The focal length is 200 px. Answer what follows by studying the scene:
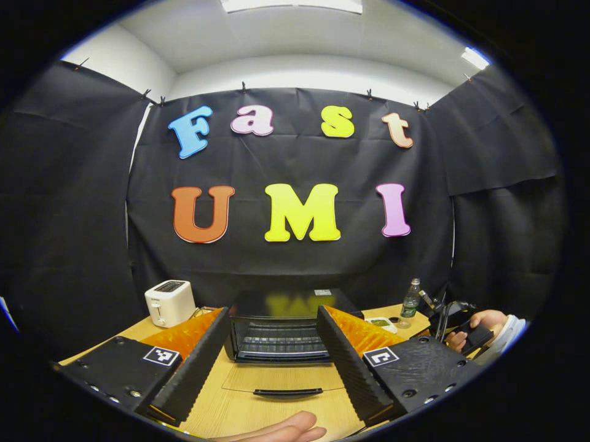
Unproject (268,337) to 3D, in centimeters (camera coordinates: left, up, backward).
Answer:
(6.7, -38.1, -46.7)

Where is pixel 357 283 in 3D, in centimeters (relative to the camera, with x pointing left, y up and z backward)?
(-29.0, -31.9, -81.7)

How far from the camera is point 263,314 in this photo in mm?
391

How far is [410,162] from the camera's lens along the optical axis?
872 millimetres

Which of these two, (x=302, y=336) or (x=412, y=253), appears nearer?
(x=302, y=336)

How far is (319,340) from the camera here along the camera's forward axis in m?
0.454

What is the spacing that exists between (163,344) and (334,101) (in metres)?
1.269

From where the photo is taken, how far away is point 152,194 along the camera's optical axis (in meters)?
0.762

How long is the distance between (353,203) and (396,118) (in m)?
0.697

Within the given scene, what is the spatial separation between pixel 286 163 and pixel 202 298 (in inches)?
31.85

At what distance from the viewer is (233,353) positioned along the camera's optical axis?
1.155ft

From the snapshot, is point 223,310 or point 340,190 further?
point 340,190

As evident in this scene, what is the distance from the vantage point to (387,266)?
83.3 cm

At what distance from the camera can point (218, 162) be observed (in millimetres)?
851

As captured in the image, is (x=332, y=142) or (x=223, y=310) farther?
(x=332, y=142)

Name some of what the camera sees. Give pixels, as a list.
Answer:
- oven [279,328]

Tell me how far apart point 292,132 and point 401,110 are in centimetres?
76.0

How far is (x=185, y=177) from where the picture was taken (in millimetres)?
821
